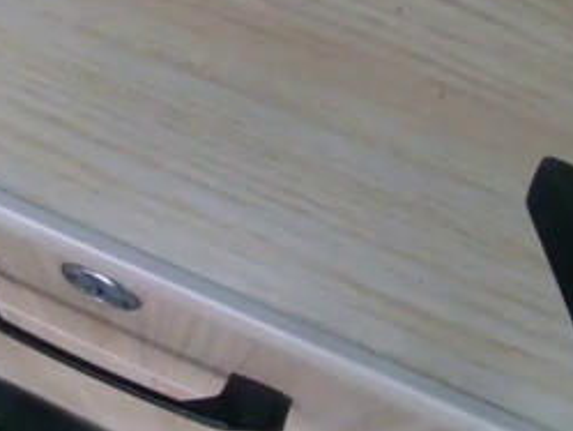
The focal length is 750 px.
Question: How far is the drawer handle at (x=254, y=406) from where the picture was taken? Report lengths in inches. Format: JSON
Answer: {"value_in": 9.4}

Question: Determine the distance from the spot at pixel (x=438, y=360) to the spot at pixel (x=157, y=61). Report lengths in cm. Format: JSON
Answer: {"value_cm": 9.8}

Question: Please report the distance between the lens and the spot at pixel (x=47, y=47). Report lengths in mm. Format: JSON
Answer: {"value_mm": 182}

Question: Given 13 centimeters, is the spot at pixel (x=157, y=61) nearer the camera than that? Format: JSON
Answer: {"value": false}

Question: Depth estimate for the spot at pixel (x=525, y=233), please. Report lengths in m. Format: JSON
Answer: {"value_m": 0.194}

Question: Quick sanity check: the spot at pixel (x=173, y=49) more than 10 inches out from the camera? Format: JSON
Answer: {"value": false}

